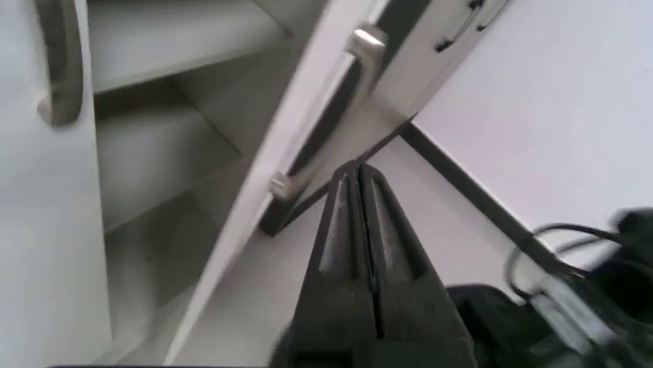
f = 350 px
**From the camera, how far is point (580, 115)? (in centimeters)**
109.0

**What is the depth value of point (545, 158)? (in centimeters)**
112.7

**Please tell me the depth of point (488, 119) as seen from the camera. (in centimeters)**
119.7

